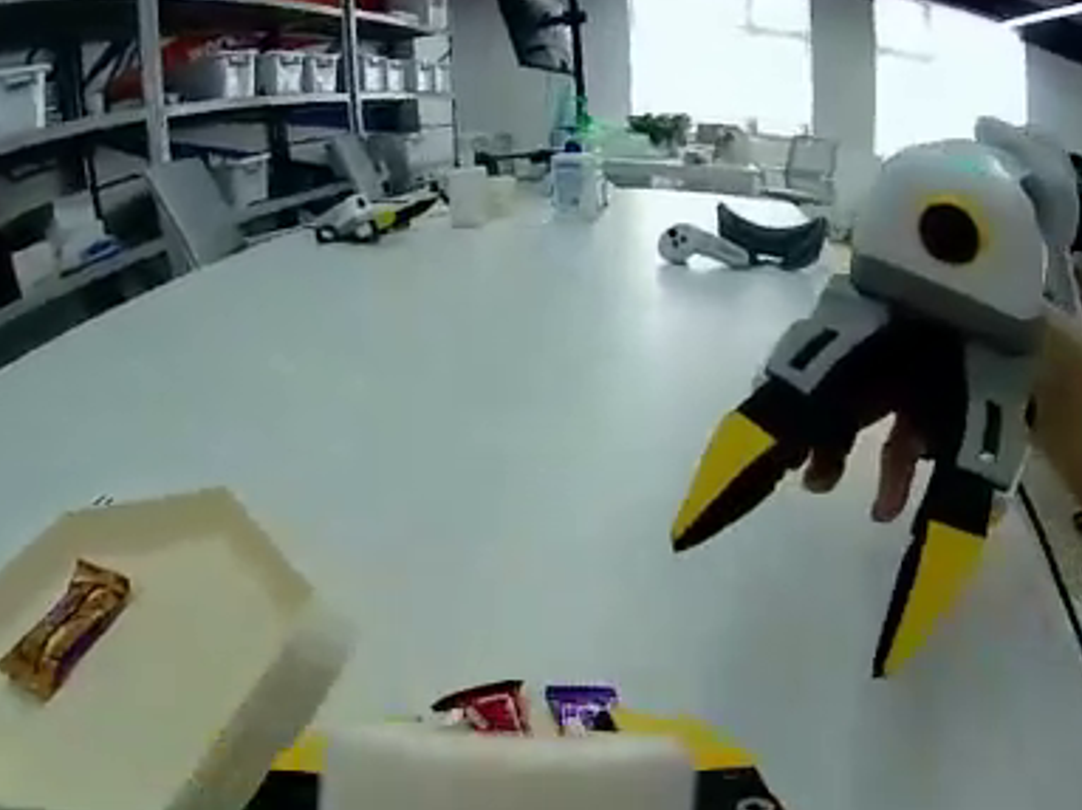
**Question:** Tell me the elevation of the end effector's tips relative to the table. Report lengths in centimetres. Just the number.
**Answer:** 8.9

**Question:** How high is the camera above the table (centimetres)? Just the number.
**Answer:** 19.6

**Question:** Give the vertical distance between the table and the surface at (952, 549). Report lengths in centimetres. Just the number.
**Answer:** 9.3

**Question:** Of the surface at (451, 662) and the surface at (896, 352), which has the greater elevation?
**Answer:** surface at (896, 352)

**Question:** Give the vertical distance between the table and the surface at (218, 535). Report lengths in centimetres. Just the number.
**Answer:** 1.6

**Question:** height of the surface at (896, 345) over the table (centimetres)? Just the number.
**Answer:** 12.4

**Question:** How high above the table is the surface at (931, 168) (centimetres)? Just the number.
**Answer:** 19.5

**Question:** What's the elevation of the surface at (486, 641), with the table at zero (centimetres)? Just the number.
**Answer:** 0.0

